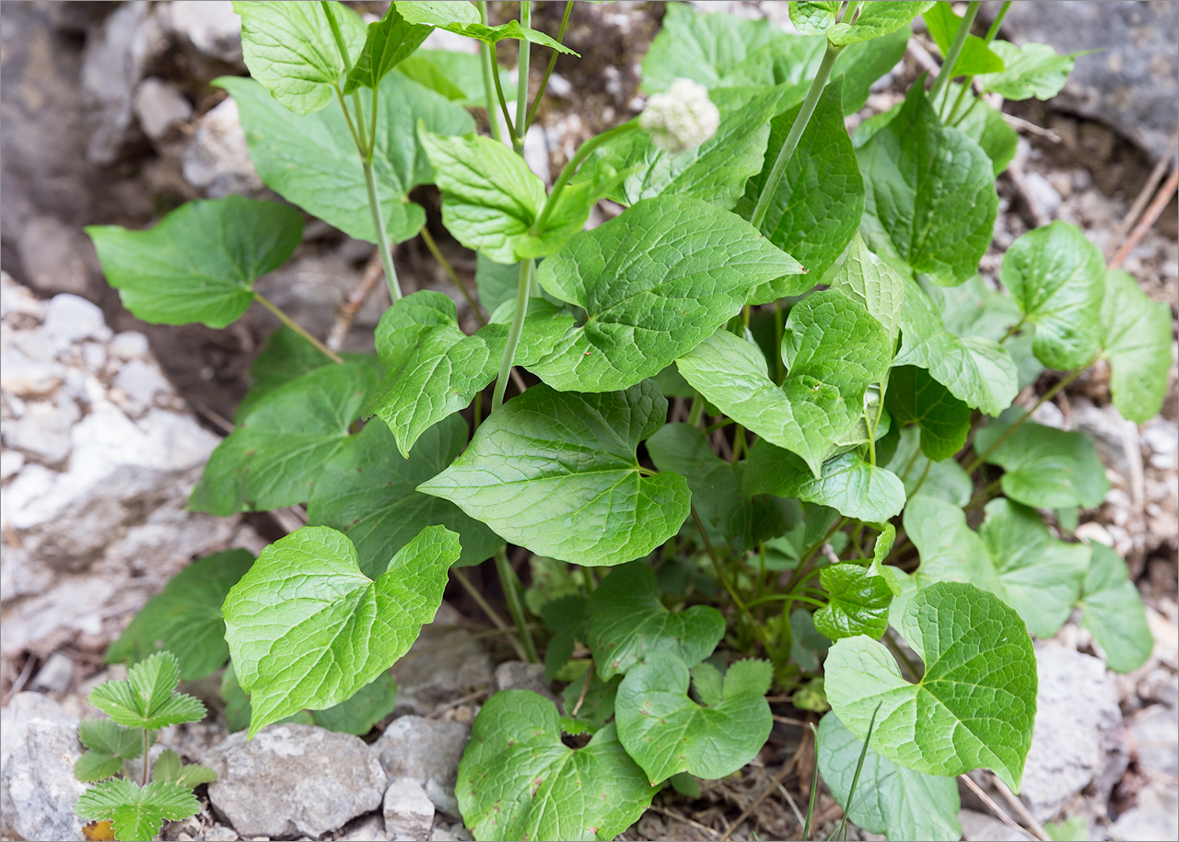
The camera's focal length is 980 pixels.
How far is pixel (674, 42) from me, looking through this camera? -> 53.0 cm or so.
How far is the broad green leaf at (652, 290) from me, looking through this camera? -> 37.2 cm or so.
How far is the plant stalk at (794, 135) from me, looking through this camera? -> 39.1 cm or so.
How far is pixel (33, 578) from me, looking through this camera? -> 57.7 cm or so.
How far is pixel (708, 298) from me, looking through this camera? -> 35.6 cm or so.
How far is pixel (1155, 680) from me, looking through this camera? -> 57.6 cm or so.
